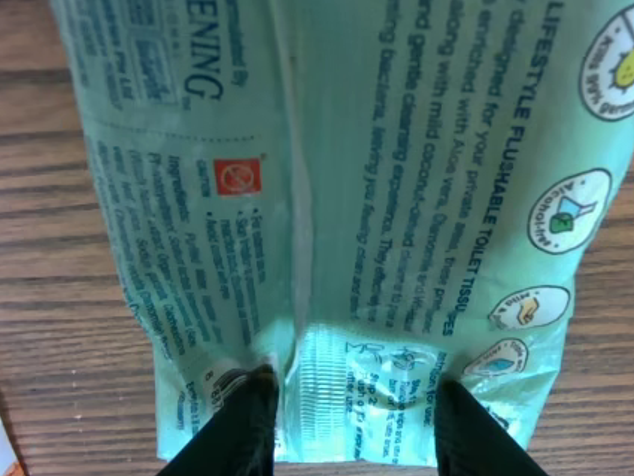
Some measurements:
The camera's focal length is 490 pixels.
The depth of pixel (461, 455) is 7 cm.
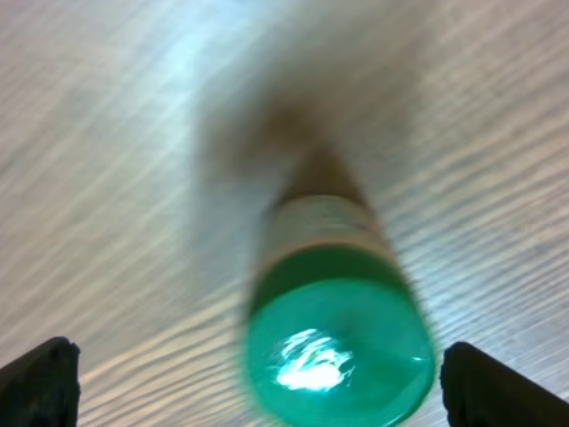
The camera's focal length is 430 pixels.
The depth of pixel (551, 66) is 18 cm.
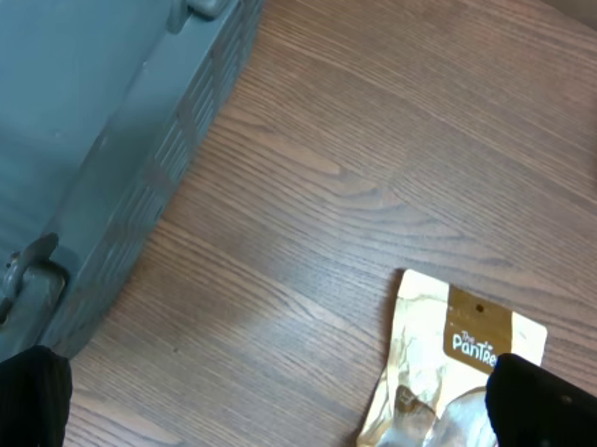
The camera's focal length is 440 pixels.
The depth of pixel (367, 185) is 42 cm.
